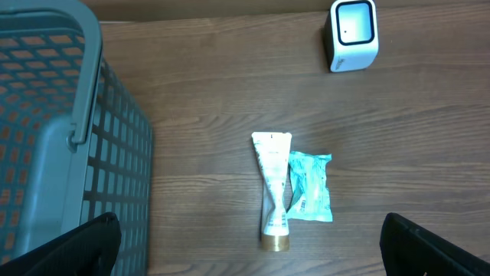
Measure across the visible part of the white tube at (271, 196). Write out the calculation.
Real span ≈ 20.8 cm
Endpoints: (271, 133), (271, 250)
Span in pixels = 250 - 133 = 117 px
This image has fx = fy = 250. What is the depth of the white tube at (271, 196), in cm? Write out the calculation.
Distance from the camera = focal length · real span / span in pixels = 250 · 20.8 / 117 = 44.4 cm
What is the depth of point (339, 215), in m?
0.46
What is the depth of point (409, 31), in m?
0.56
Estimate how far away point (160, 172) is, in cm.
50.0
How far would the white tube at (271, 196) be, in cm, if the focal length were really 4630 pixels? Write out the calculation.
Distance from the camera = focal length · real span / span in pixels = 4630 · 20.8 / 117 = 823.1 cm
